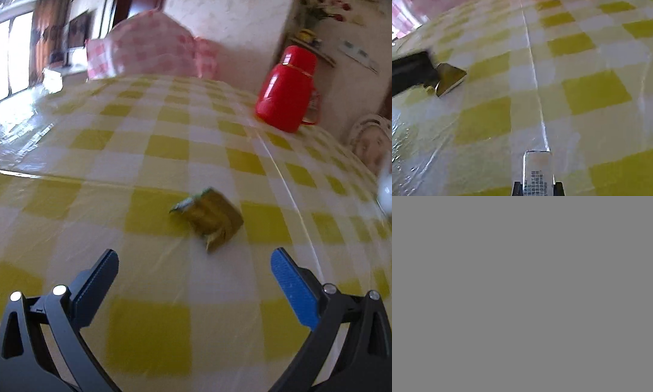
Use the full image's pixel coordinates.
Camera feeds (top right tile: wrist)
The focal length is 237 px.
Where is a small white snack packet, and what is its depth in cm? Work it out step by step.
Location: (537, 183)
Edges: (522, 185), (553, 185)
Size in pixels = 553 - 522 = 31 px
Actual size ≈ 1.5 cm
Depth = focal length · actual size / size in pixels = 237 · 1.5 / 31 = 11.5 cm
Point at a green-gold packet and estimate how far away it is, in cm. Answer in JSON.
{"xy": [449, 77], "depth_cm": 29.0}
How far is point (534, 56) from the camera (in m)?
0.297
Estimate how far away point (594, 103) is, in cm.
20.6
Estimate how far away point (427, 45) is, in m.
0.495
